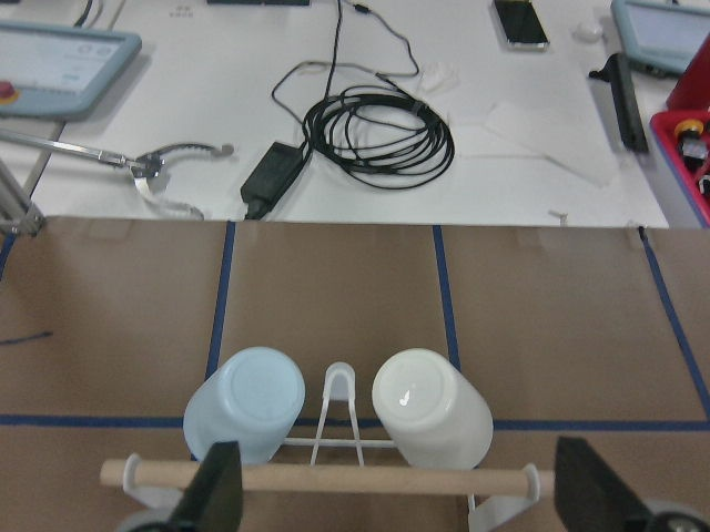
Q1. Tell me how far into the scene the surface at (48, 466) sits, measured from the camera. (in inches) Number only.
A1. 17.5

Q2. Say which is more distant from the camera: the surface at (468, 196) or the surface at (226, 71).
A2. surface at (226, 71)

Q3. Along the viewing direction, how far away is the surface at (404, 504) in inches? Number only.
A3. 17.2

